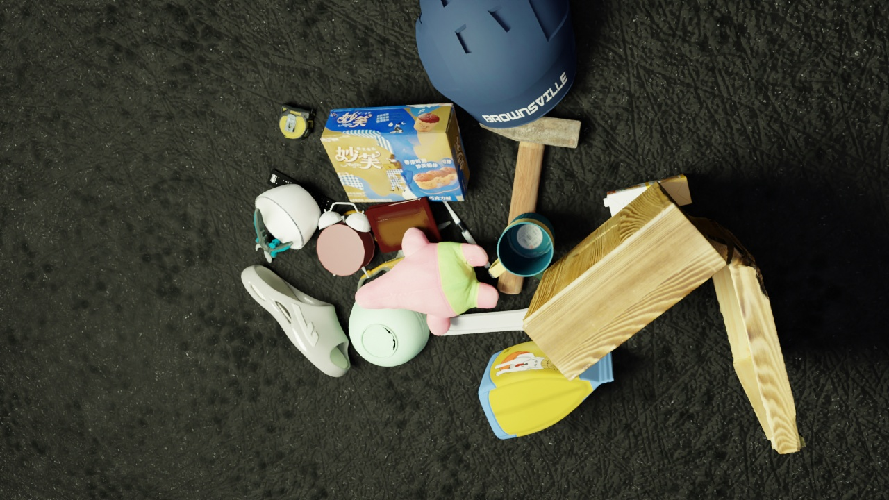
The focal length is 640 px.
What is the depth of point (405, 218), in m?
1.071
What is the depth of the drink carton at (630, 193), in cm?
98.4
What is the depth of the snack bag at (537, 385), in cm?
103.3
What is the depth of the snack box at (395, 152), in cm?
102.7
